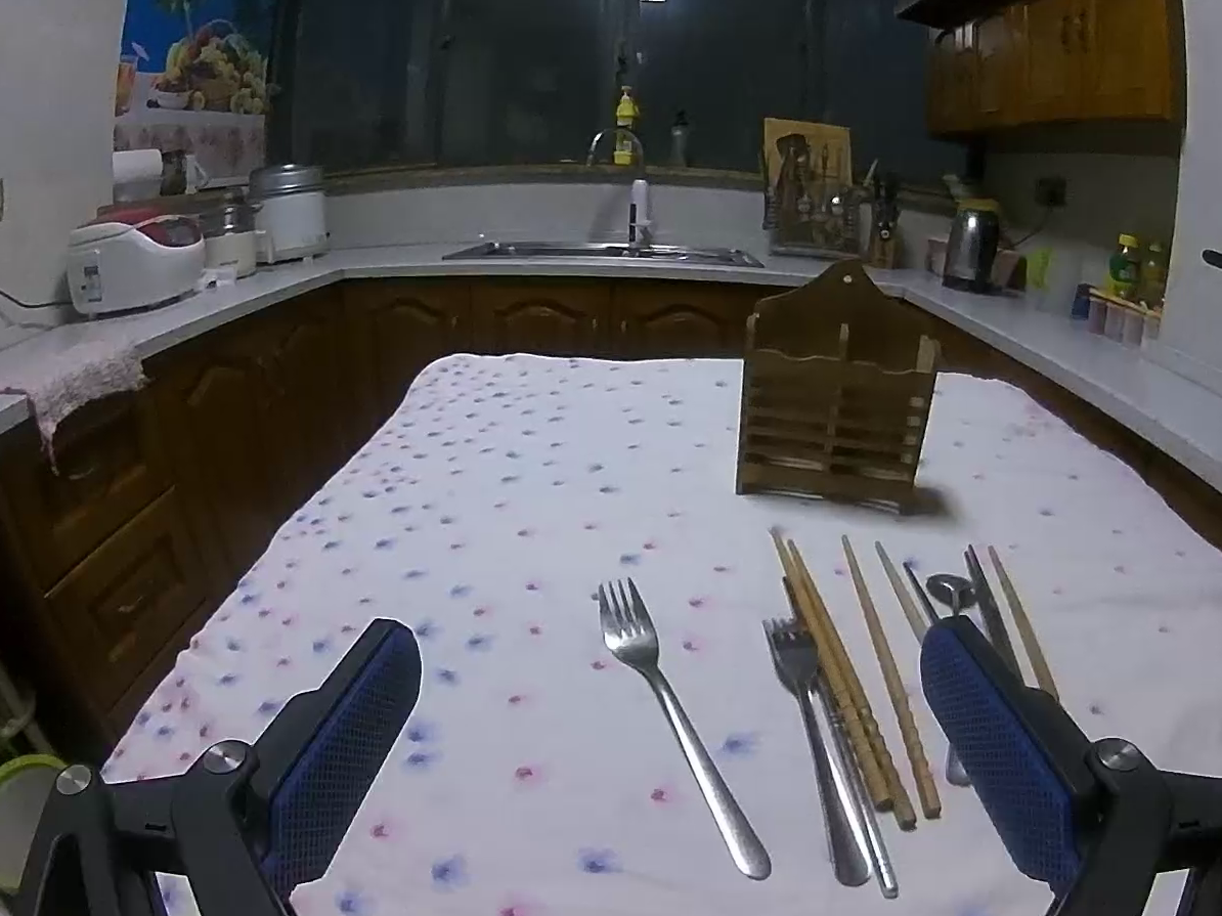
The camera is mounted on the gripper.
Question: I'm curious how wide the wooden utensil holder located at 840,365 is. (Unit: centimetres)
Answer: 14.5cm, roughly.

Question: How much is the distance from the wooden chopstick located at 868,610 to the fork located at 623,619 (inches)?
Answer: It's about 5.8in.

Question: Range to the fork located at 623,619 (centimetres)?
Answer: About 34.0cm.

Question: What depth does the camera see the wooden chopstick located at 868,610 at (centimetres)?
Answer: Around 36.3cm.

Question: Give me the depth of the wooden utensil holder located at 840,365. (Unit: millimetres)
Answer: I'd say 452mm.

